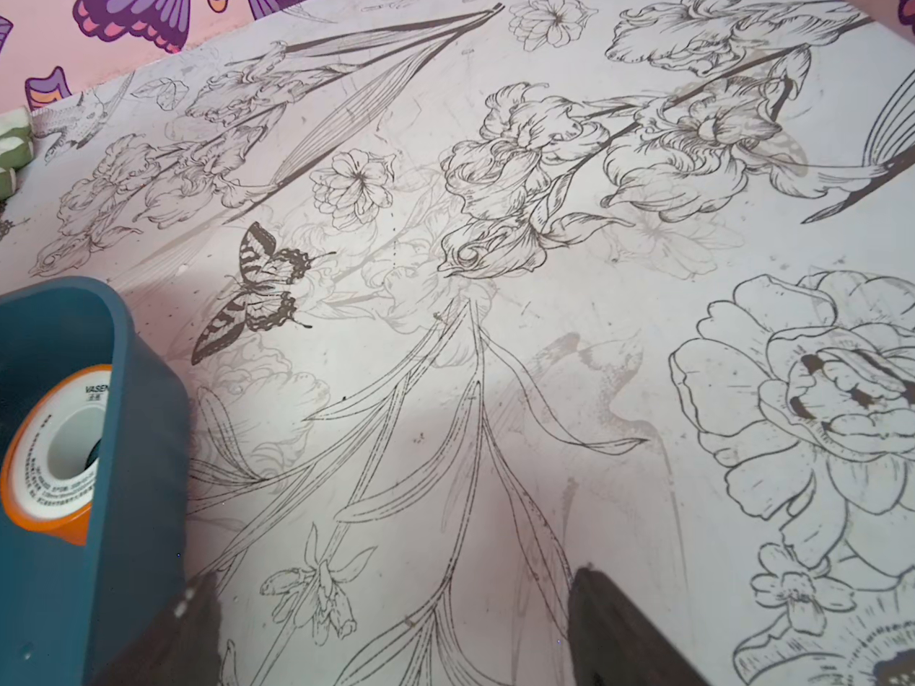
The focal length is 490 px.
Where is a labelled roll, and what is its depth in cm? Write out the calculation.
Pixel: (53, 452)
Opposite edges: (39, 532), (65, 379)
Span in pixels = √((65 - 39)² + (532 - 379)²) = 155 px
Physical span ≈ 6.4 cm
Distance = focal length × physical span / span in pixels = 490 × 6.4 / 155 = 20.2 cm
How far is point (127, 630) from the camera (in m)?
0.154
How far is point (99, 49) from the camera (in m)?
0.469
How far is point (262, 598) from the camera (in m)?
0.188
